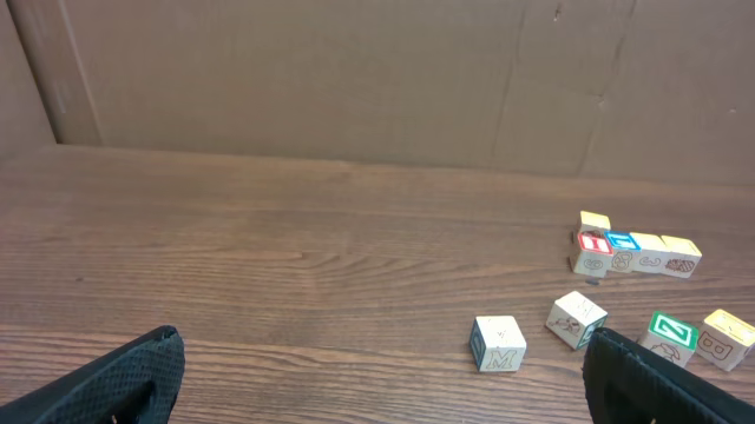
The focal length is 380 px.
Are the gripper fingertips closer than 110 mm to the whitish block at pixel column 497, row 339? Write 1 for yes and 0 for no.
0

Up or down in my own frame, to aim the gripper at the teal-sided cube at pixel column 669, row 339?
Move the gripper down.

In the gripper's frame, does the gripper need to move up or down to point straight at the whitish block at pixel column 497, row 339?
You'd move down.

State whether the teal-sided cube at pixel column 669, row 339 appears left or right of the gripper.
For the teal-sided cube at pixel column 669, row 339, it's right.

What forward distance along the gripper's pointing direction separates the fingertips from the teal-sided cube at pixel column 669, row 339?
The teal-sided cube at pixel column 669, row 339 is 5.7 in ahead.

